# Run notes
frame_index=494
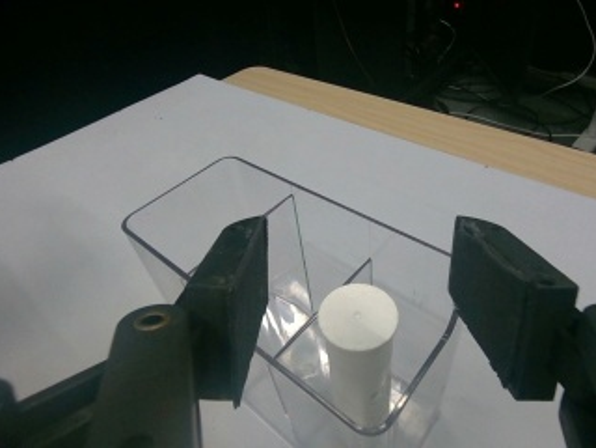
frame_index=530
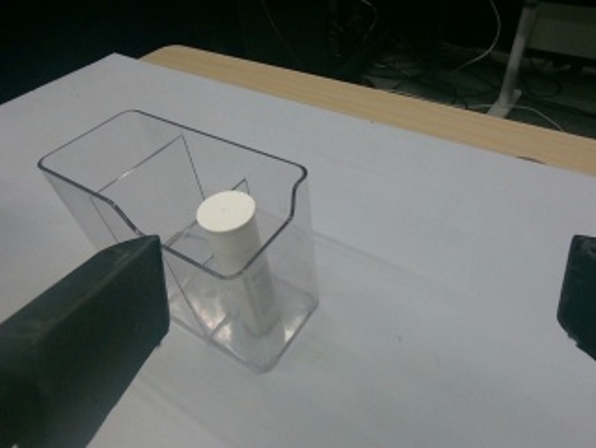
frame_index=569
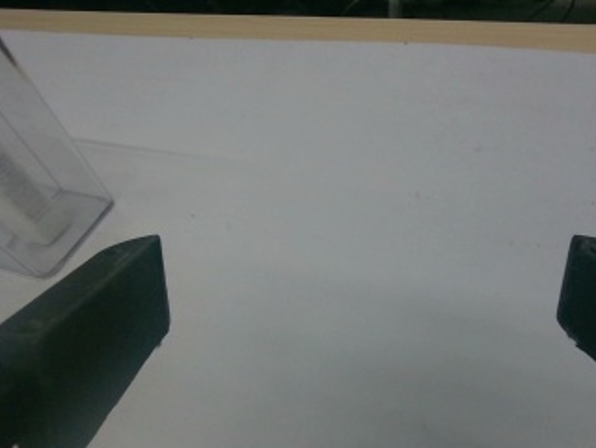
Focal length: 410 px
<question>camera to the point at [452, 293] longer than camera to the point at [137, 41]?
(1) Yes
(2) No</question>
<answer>2</answer>
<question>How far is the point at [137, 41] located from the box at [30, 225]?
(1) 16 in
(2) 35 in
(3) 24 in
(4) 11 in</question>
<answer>4</answer>
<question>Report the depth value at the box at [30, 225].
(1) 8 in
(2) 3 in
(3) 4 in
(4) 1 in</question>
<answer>1</answer>
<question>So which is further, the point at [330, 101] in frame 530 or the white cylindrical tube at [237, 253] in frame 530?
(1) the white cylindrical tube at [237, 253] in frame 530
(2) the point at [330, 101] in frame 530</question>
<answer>2</answer>
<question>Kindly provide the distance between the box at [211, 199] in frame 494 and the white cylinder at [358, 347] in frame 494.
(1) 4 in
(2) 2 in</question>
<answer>1</answer>
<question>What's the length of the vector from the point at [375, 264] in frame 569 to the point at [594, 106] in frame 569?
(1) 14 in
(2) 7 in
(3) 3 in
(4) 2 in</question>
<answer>2</answer>
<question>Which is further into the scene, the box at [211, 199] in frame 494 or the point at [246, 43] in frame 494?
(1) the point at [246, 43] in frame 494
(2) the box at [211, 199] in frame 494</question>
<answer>1</answer>
